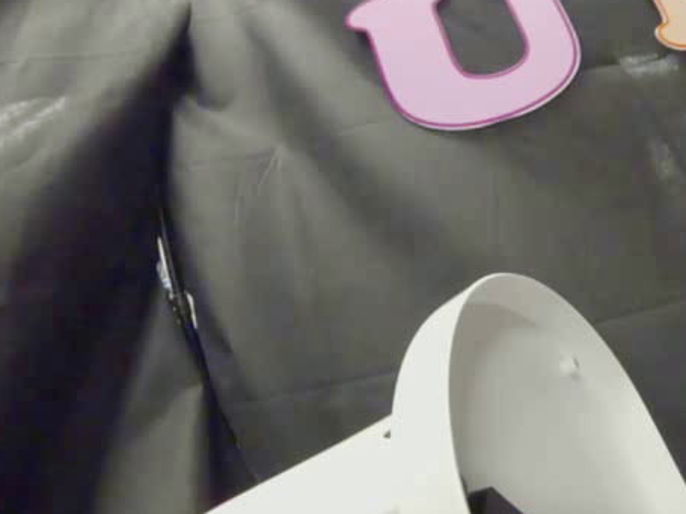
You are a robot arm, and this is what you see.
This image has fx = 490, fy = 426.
(1) camera to pixel (510, 74) distance pls
Solution: 56.6 cm
(2) How far is pixel (421, 240) from where the picture was taken?
Solution: 59.0 cm
(3) depth from camera for pixel (454, 44)
Solution: 59.5 cm
(4) What's farther from the viewpoint: pixel (154, 47) or pixel (80, 386)?
Solution: Pixel (154, 47)
